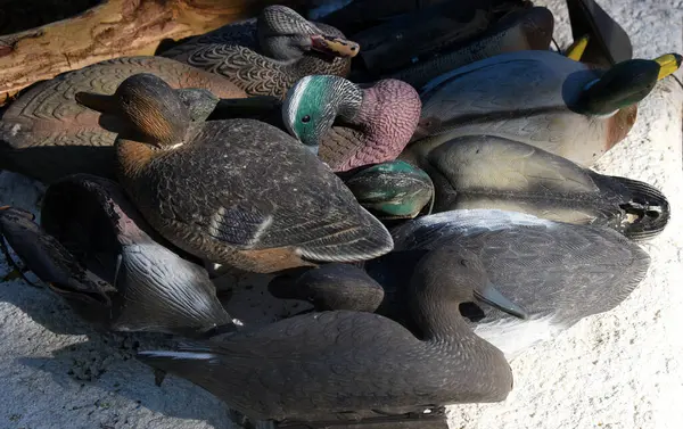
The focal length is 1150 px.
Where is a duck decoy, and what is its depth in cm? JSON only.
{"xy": [508, 261], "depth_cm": 117.1}
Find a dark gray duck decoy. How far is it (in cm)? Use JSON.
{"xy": [358, 355], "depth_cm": 106.3}
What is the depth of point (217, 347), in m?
1.085
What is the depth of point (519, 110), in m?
1.330
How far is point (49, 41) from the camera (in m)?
1.430
